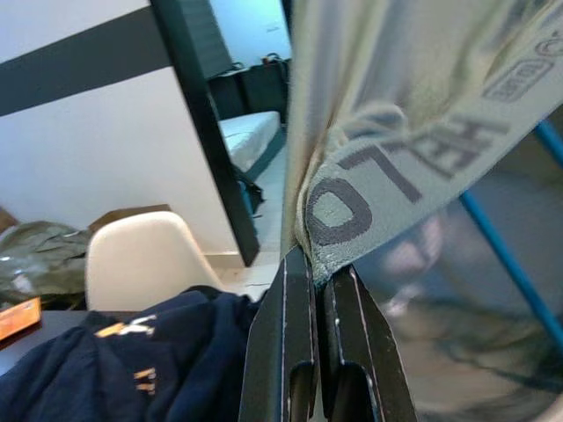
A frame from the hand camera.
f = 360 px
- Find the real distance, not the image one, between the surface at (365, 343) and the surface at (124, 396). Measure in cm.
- 36.4 centimeters
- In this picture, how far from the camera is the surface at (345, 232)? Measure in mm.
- 93 millimeters
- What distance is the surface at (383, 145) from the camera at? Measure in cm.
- 12.2 centimeters
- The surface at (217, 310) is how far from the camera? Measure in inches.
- 17.6 inches
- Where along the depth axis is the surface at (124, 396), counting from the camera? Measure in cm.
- 34.8 centimeters
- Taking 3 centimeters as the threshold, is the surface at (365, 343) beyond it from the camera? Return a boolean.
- true
